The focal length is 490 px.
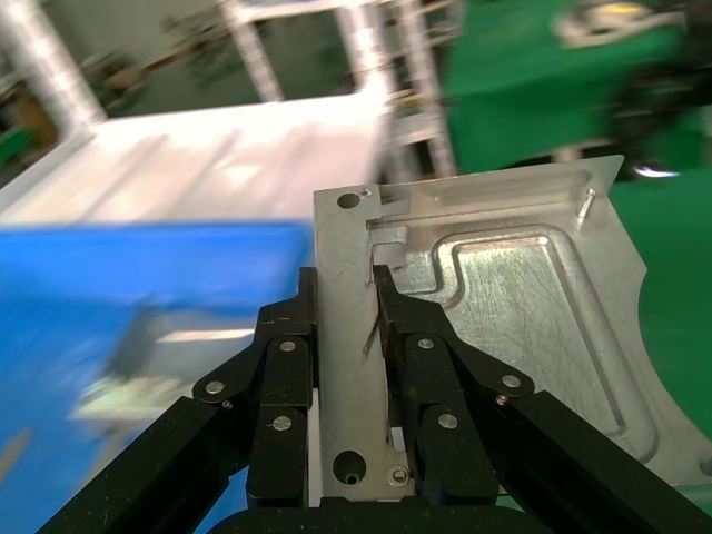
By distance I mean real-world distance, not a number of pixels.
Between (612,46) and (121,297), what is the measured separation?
130.4 cm

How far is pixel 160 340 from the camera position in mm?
351

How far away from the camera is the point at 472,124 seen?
1358 mm

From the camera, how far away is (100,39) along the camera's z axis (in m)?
4.909

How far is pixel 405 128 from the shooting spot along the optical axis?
60.76 inches

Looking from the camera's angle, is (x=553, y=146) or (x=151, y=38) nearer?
(x=553, y=146)

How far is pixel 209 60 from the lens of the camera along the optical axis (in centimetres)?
543.0

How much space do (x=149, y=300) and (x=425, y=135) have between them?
4.040ft

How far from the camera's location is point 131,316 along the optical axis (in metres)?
0.381

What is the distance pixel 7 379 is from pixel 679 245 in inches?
29.88

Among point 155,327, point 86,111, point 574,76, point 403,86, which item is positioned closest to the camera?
point 155,327

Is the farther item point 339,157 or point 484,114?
point 484,114

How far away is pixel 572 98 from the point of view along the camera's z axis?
1.315 meters

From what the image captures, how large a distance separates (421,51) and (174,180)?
93.6cm

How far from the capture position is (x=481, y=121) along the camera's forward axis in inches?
53.35

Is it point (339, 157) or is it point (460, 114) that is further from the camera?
point (460, 114)

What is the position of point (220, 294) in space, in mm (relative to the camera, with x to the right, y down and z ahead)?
(-107, 21, 372)

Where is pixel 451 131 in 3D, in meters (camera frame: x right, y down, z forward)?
(0.263, -0.380, 1.394)

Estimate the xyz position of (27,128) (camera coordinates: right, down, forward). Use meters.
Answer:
(-2.682, -1.134, 3.705)

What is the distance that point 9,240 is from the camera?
1.261 feet

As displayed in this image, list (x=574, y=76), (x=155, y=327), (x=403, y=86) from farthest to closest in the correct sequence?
(x=403, y=86) → (x=574, y=76) → (x=155, y=327)

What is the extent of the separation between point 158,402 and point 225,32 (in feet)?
18.877

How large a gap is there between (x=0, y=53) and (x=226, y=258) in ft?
16.766
